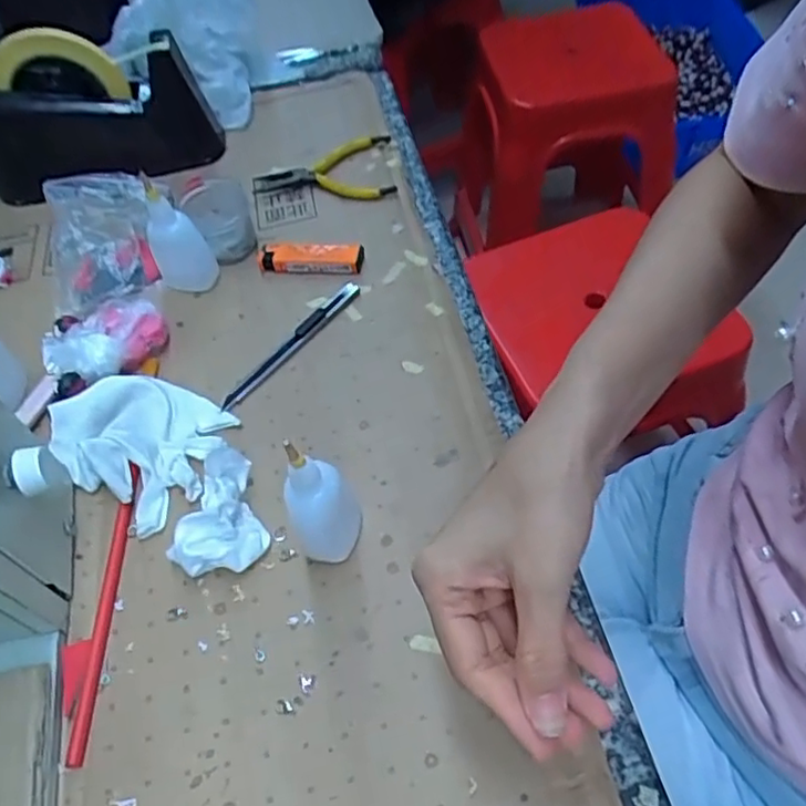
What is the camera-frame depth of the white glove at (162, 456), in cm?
44.9
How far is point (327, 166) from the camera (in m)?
0.585
